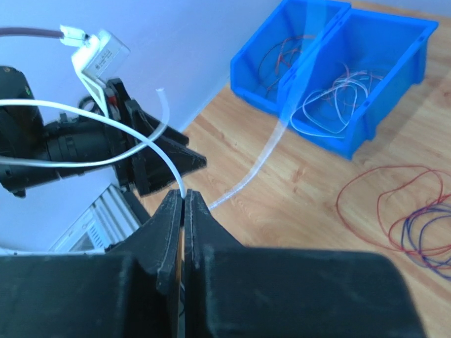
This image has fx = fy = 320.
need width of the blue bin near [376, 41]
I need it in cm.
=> 17.6
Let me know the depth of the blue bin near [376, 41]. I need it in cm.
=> 60.3
